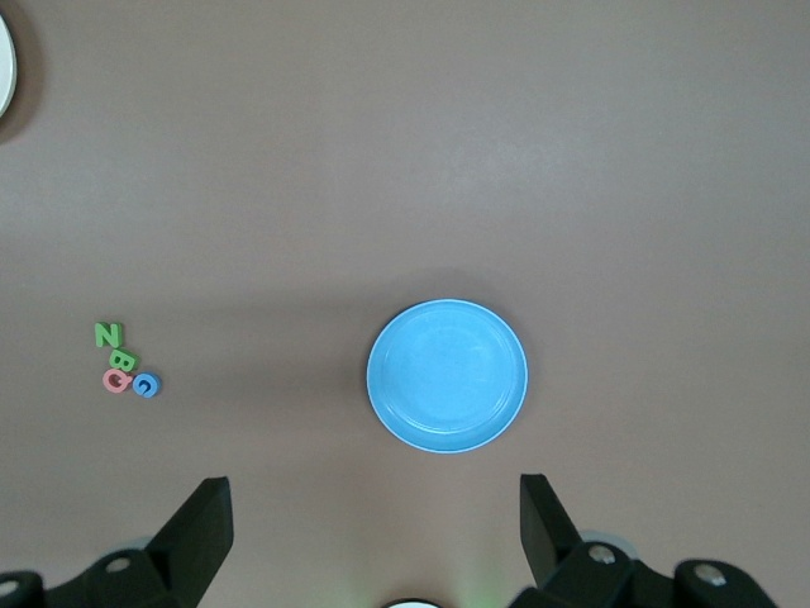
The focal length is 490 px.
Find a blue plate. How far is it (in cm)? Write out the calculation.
Location: (448, 373)
Edges: (367, 376), (527, 376)
Size in pixels = 527 - 367 = 160 px
Physical size: about 19.7 cm
Distance from the camera = focal length * physical size / size in pixels = 490 * 19.7 / 160 = 60.3 cm
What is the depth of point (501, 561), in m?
0.67
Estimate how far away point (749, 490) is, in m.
0.64
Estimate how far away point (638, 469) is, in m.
0.64
